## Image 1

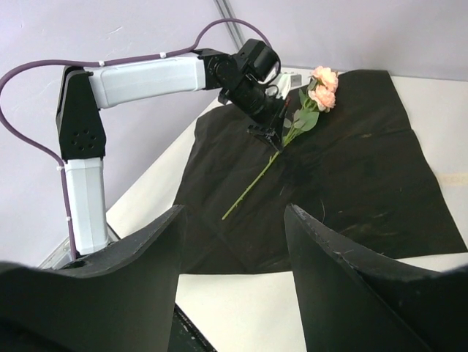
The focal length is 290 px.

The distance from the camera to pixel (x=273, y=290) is 48.4 centimetres.
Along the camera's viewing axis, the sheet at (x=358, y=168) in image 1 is 55.4 centimetres out.
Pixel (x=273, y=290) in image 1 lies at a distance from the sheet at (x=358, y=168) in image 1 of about 28.0 centimetres.
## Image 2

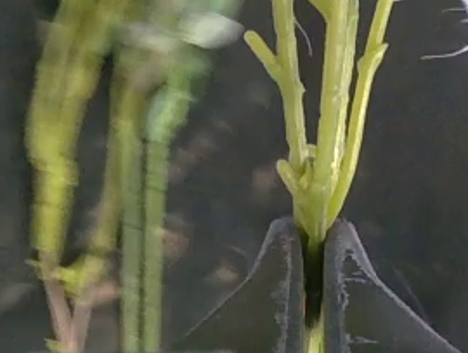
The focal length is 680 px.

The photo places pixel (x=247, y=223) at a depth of 42.0 centimetres.
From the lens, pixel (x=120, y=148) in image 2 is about 39.1 centimetres away.
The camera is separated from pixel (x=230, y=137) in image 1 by 78.5 centimetres.
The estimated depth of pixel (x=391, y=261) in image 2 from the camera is 45.3 centimetres.
